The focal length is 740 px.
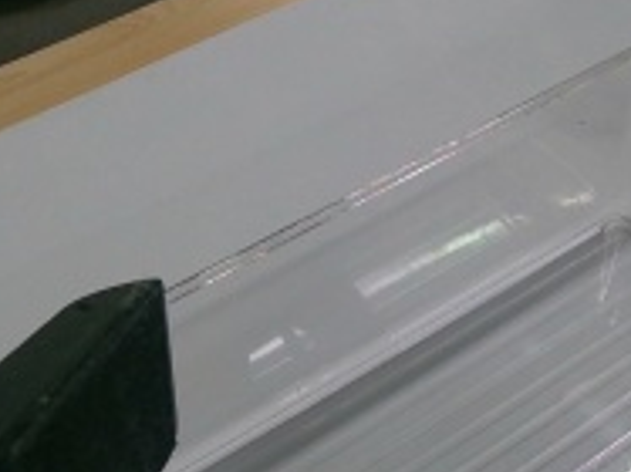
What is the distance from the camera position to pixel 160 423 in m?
0.093

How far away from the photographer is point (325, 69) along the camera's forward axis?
0.367 metres

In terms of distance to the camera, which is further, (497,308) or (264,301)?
(264,301)

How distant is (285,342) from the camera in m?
0.262

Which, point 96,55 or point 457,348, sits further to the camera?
point 96,55

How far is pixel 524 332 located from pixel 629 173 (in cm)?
7.2

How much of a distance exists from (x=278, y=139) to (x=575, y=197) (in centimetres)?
13.5

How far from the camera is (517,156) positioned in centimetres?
24.6

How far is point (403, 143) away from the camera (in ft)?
1.049

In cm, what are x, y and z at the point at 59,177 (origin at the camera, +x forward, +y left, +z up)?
(34.9, 11.6, 2.6)

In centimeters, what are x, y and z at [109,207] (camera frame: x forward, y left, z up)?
(32.8, 8.8, 1.2)

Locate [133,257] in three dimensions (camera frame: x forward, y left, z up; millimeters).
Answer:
(305, 73, -9)

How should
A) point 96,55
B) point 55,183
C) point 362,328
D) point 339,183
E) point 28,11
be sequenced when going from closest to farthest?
point 362,328, point 339,183, point 55,183, point 96,55, point 28,11

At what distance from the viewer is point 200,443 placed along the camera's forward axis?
241 millimetres

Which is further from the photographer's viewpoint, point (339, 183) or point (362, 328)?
point (339, 183)

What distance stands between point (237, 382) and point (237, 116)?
14.7 cm

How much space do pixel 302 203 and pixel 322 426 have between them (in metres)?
0.103

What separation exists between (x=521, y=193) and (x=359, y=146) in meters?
0.081

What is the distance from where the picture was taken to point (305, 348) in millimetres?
258

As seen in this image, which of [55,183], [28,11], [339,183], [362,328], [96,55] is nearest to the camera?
[362,328]

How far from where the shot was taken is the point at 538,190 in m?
0.269

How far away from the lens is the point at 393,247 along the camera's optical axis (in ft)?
0.922

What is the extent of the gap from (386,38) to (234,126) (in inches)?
3.60
